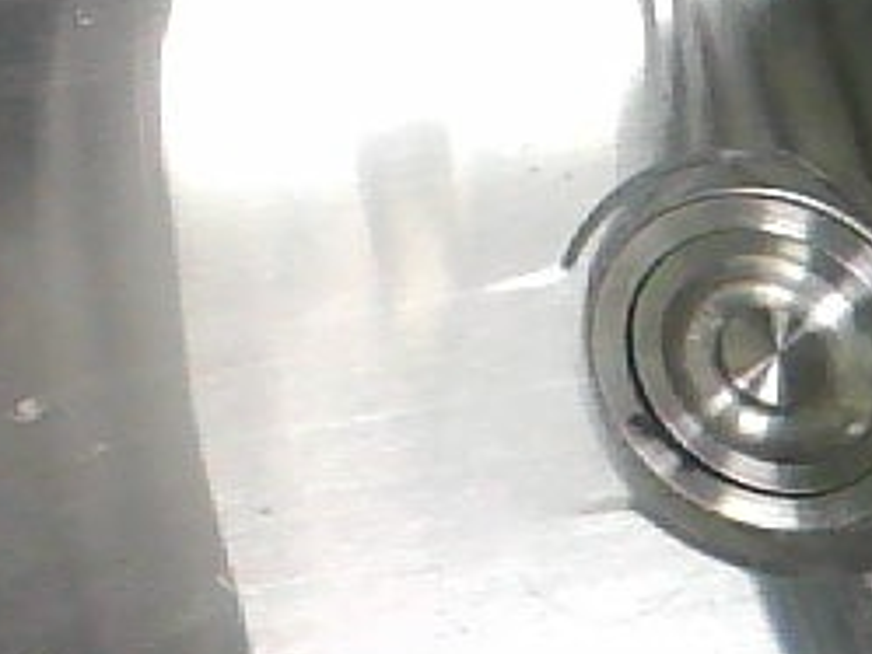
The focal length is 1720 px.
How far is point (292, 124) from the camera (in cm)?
51.1
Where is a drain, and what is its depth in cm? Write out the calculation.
Pixel: (772, 365)
Edges: (718, 155), (828, 564)
Size in pixels = √((828 - 718)² + (564 - 155)²) = 424 px
True size ≈ 13.1 cm
Depth = focal length × true size / size in pixels = 1720 × 13.1 / 424 = 53.1 cm
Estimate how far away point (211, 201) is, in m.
0.499
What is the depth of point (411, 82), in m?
0.522
